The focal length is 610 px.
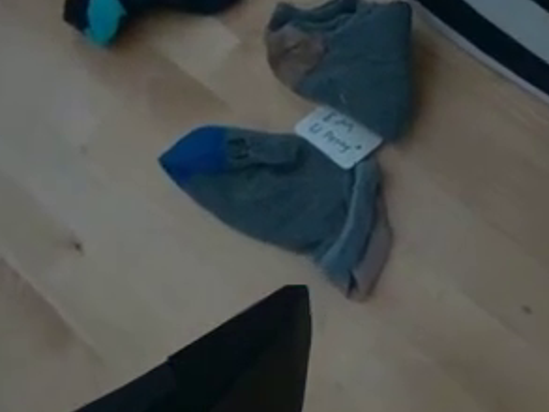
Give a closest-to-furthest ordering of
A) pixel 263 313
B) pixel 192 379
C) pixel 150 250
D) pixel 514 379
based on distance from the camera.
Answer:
pixel 192 379 < pixel 263 313 < pixel 514 379 < pixel 150 250

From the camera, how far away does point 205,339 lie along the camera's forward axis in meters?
0.085

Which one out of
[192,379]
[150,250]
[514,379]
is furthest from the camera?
[150,250]

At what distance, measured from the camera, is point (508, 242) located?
34.9 centimetres

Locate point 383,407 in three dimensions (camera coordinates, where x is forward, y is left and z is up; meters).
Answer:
(0.347, -0.063, -0.117)

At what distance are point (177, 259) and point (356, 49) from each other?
176 mm

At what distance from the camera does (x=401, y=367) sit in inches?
13.74

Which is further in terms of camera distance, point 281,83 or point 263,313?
point 281,83

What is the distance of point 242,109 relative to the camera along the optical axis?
0.423 meters

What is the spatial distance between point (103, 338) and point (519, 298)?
0.259 m

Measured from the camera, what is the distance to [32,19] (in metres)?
0.491

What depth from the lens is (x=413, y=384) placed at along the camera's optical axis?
345 millimetres

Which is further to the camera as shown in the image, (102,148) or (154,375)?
(102,148)

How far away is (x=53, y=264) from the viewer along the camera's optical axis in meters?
0.432

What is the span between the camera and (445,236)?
0.361m

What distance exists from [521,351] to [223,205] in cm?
20.4

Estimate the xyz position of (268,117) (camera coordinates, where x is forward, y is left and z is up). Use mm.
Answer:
(416, 2, 60)

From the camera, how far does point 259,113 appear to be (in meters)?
0.418

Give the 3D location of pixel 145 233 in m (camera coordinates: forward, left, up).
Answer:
(0.419, 0.081, -0.018)

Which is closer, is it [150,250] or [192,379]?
[192,379]

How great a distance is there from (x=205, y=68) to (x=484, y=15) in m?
0.207

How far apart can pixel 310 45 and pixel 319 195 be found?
0.102 meters
